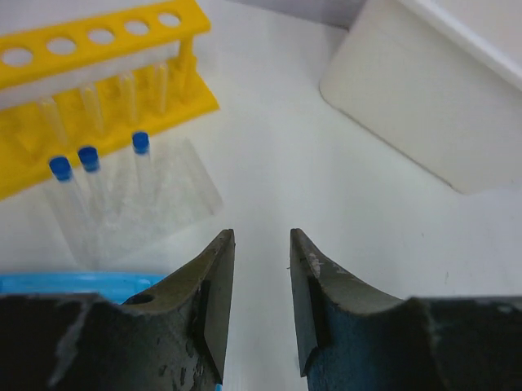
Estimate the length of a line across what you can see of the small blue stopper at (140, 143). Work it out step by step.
Real span ≈ 1.8 cm
Edges: (140, 131), (140, 154)
Span in pixels = 154 − 131 = 23 px
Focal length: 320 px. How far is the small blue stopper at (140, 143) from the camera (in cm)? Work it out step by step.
Distance from the camera = focal length × real span / span in pixels = 320 × 1.8 / 23 = 25.0 cm
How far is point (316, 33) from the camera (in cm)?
48.5
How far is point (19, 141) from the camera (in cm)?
28.6
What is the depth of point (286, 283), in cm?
33.1
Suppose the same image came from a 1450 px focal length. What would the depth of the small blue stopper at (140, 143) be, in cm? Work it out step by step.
Distance from the camera = focal length × real span / span in pixels = 1450 × 1.8 / 23 = 113.5 cm
